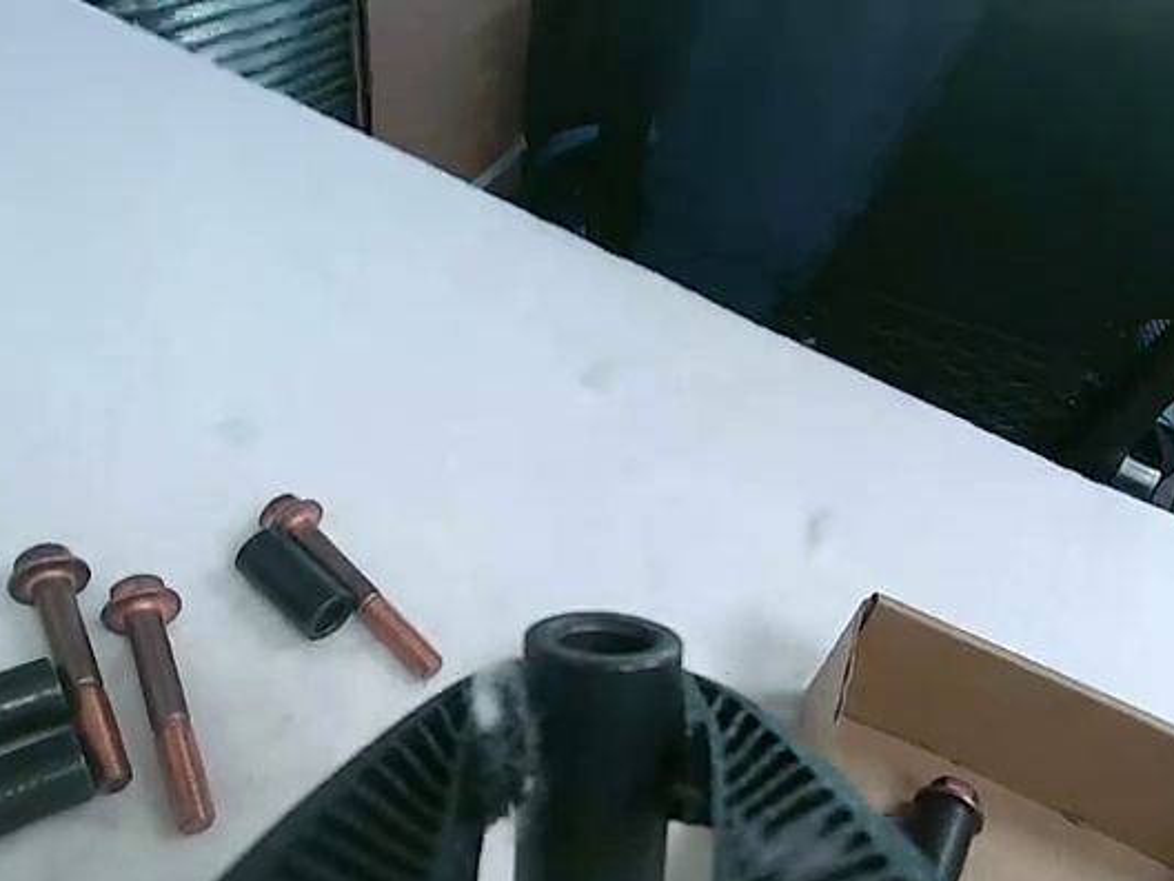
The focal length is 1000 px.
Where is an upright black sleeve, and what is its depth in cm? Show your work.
Location: (593, 811)
Opposite edges: (526, 775), (694, 783)
Apparent size = sqrt((694 - 526)^2 + (783 - 775)^2) = 168 px
True size ≈ 2.0 cm
Distance from the camera = focal length * true size / apparent size = 1000 * 2.0 / 168 = 11.9 cm
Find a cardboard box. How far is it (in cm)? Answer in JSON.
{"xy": [1086, 720], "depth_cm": 30.2}
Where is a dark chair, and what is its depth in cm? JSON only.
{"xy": [975, 200], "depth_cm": 58.5}
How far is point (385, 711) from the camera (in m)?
0.29
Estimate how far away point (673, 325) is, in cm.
47.3
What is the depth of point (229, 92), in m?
0.51
